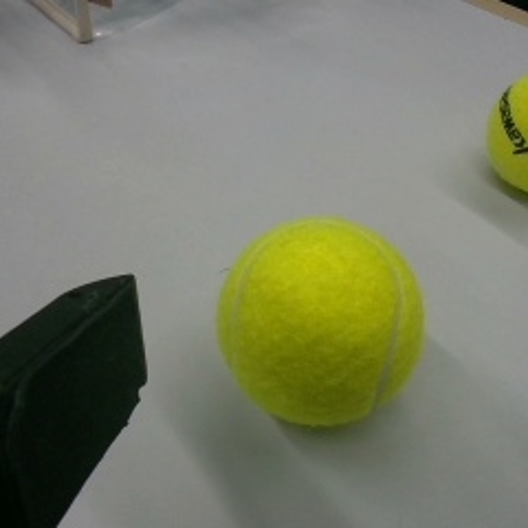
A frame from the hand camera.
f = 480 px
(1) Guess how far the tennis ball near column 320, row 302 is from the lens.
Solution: roughly 5.0 inches
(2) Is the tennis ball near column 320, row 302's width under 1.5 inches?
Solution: no
